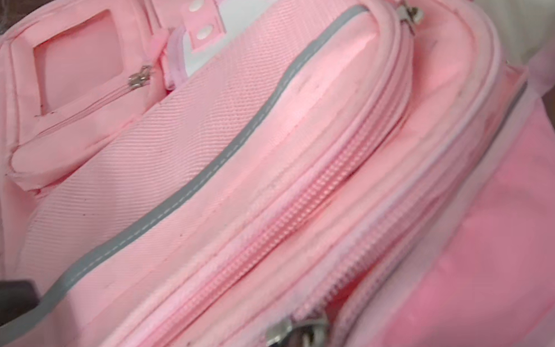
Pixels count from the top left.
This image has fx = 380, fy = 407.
Q: what is distance of the point at x=417, y=84 to the camera
A rough figure will do.
A: 11 cm
Q: what is distance of the point at x=15, y=237 to the camera
A rough figure will do.
A: 22 cm
Q: what is distance of the point at x=243, y=260 to the camera
A rough figure will do.
A: 10 cm
Q: what is distance of the point at x=161, y=151 to the camera
A rough figure will do.
A: 18 cm
Q: what is distance of the point at x=507, y=3 to the camera
A rough figure will do.
A: 28 cm
Q: what is distance of the point at x=274, y=103 to the camera
A rough figure will do.
A: 14 cm
